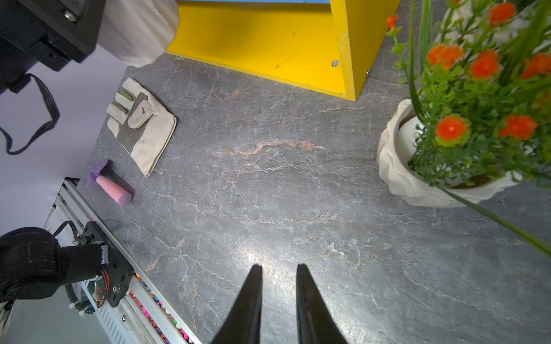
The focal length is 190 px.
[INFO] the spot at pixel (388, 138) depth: 0.16 m.
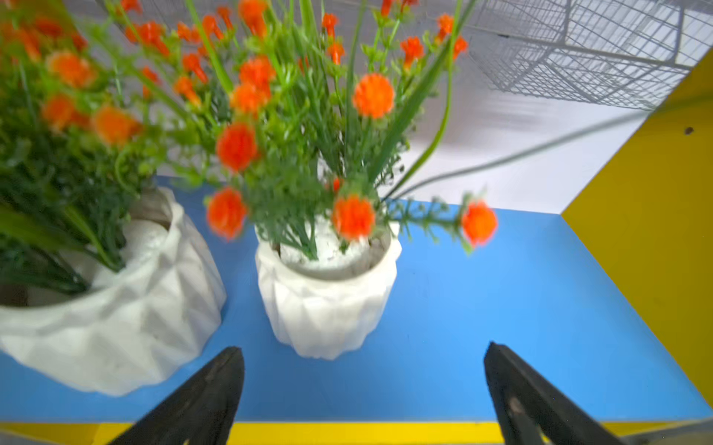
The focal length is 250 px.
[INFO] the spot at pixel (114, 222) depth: 0.12 m.
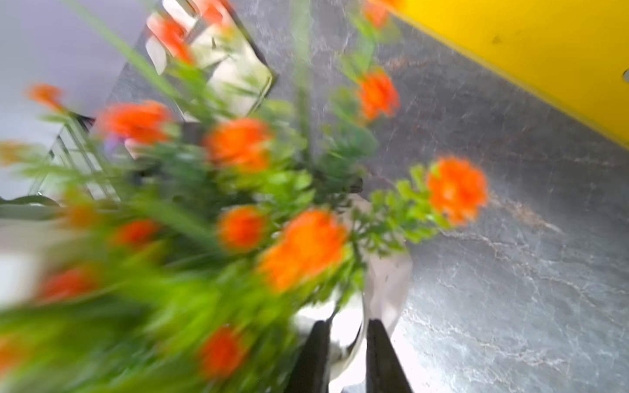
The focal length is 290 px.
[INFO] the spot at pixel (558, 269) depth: 0.19 m.
